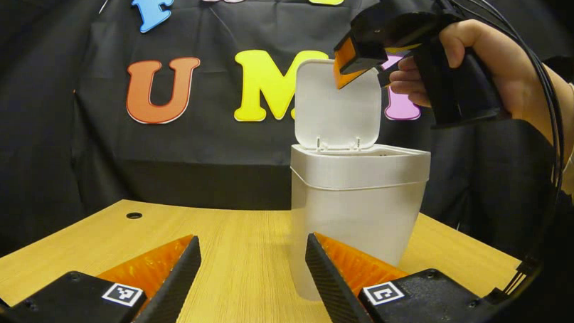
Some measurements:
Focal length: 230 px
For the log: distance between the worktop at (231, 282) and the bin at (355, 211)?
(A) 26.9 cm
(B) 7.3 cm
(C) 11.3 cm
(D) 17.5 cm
(A)

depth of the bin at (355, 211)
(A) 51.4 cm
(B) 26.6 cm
(B)

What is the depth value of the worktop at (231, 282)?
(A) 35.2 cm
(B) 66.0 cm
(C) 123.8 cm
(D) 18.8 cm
(A)

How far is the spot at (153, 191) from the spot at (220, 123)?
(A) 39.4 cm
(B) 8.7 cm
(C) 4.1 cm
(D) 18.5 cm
(A)

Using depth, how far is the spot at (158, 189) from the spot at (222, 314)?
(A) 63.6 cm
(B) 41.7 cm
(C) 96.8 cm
(A)

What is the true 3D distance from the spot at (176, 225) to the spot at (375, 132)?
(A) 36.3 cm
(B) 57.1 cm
(B)

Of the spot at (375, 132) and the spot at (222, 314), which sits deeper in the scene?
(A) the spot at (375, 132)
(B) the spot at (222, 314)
(A)

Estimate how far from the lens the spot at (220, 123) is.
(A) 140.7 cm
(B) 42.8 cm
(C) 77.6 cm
(C)

